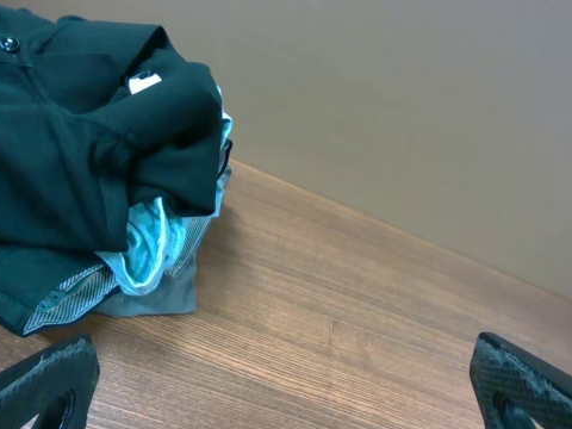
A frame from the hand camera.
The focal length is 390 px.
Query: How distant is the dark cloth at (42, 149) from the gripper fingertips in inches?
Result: 8.2 in.
